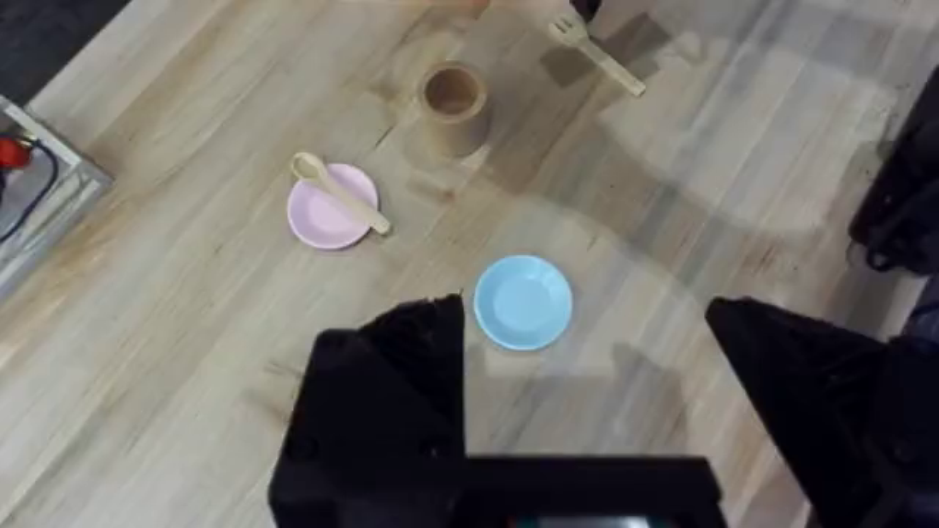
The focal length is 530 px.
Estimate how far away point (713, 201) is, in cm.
45.8
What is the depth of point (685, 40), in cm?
50.4
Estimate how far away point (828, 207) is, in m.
0.452
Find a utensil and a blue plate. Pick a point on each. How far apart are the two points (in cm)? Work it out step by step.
Utensil: at (308, 167), depth ≈ 47.0 cm
Blue plate: at (523, 302), depth ≈ 43.7 cm
Offset in the image plane ≈ 21.9 cm
Depth offset = 47.0 - 43.7 = 3.3 cm
Straight-line distance = √(offset in the image plane² + depth offset²) = √(21.9² + 3.3²) = 22.1 cm
